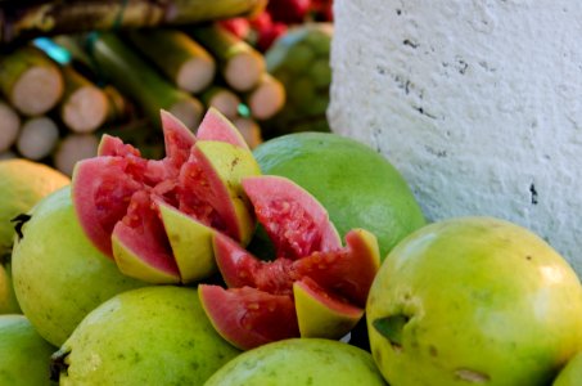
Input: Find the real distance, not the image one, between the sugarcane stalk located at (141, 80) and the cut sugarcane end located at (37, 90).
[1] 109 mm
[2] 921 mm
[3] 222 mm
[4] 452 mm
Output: 1
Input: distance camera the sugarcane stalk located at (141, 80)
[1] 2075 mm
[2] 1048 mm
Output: 2
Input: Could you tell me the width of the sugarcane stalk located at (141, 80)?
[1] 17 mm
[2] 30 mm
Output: 2
